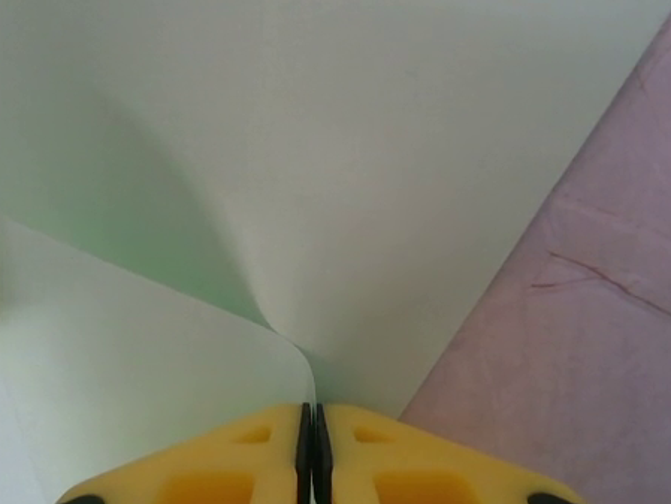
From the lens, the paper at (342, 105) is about eight centimetres away.
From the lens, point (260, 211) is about nine centimetres away.
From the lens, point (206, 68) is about nine centimetres away.
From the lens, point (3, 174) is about ten centimetres away.
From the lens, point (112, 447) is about eleven centimetres away.
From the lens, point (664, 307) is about eight centimetres away.
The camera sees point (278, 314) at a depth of nine centimetres.
